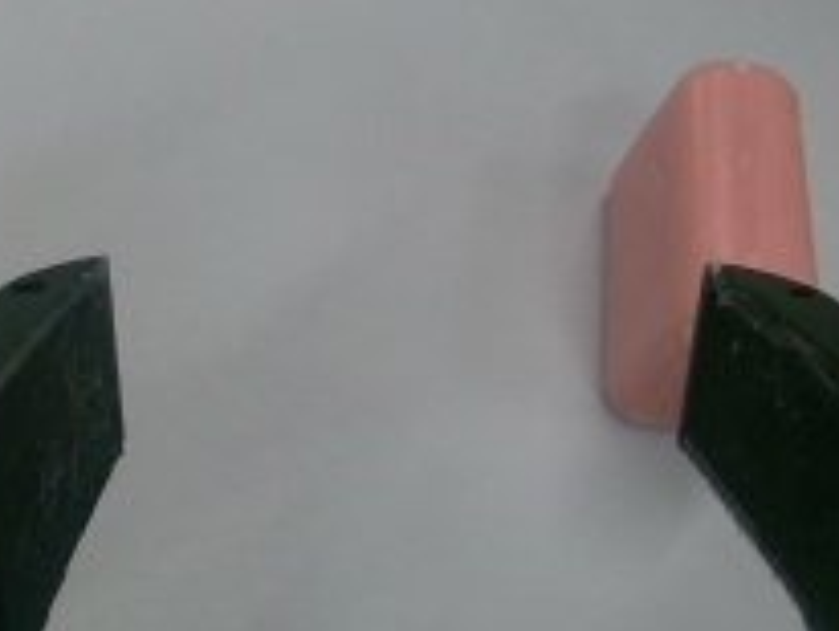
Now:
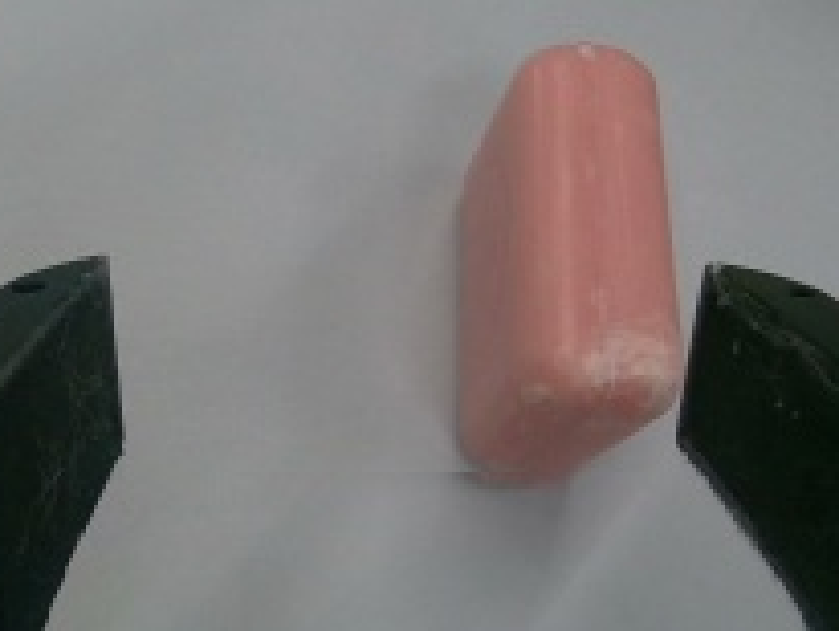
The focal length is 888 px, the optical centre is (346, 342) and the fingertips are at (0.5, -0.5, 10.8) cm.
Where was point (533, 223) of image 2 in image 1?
[694, 200]
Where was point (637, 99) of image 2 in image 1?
[784, 109]
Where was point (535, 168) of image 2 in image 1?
[696, 157]
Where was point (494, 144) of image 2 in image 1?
[651, 141]
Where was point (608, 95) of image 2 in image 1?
[760, 103]
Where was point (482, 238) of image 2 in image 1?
[637, 217]
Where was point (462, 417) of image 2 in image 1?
[607, 374]
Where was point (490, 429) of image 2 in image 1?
[635, 382]
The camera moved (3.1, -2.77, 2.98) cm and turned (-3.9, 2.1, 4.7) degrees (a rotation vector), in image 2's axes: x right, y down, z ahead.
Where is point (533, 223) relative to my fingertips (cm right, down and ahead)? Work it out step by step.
Match in image 1: (694, 200)
Lens distortion: small
Corrected for the turn = (694, 200) rotated by (3.9, -2.1, -4.7) degrees = (646, 113)
Shift in x = 646 - 533 = 113 px
Pixels from centre = 646 - 346 = 300 px
Depth = (focal length * move right - pixels from centre * move ahead) / shift = (888 * 3.1 - 300 * 2.98) / 113 = (2752.8 - 894) / 113 = 1858.8 / 113 = 16.4 cm
Right of the camera = (x - centre x) * depth / focal length = (533 - 346) * 16.4 / 888 = 3.5 cm
Down from the camera = (y - centre y) * depth / focal length = (223 - 342) * 16.4 / 888 = -2.2 cm
Offset = (right, down, depth) - fingertips = (3.5, -2.2, 16.4) - (0.5, -0.5, 10.8) = (3.0, -1.7, 5.6) cm
Between the fingers? no
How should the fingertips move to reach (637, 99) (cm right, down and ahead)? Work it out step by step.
Match in image 1: (784, 109)
Lens distortion: small
Corrected for the turn = (784, 109) rotated by (3.9, -2.1, -4.7) degrees = (730, 13)
Shift in x = 730 - 637 = 93 px
Pixels from centre = 730 - 346 = 384 px
Depth = (focal length * move right - pixels from centre * move ahead) / shift = (888 * 3.1 - 384 * 2.98) / 93 = (2752.8 - 1144.32) / 93 = 1608.48 / 93 = 17.3 cm
Right of the camera = (x - centre x) * depth / focal length = (637 - 346) * 17.3 / 888 = 5.7 cm
Down from the camera = (y - centre y) * depth / focal length = (99 - 342) * 17.3 / 888 = -4.7 cm
Offset = (right, down, depth) - fingertips = (5.7, -4.7, 17.3) - (0.5, -0.5, 10.8) = (5.2, -4.2, 6.5) cm
Between the fingers? no
